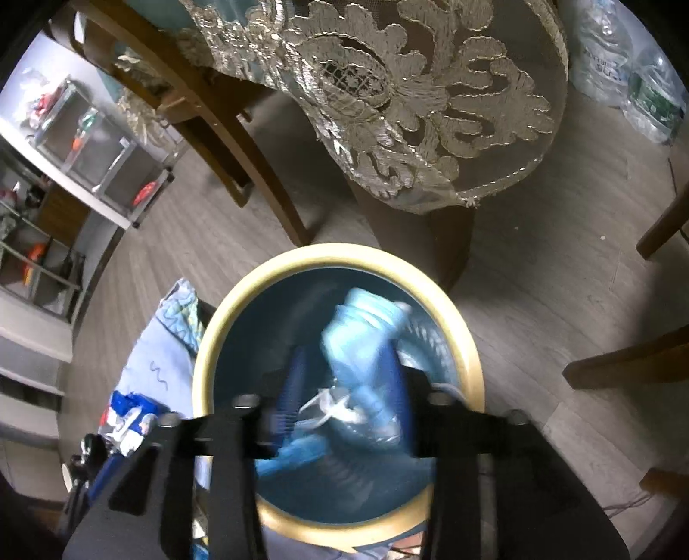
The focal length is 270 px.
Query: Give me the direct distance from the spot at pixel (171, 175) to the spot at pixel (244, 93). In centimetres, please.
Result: 112.5
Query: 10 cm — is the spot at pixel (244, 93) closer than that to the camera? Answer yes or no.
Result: no
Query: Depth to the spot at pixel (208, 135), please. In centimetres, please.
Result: 54.2
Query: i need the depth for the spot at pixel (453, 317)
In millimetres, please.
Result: 169
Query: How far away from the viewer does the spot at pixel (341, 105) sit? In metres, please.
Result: 0.116
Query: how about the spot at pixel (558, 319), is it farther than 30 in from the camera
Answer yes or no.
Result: no
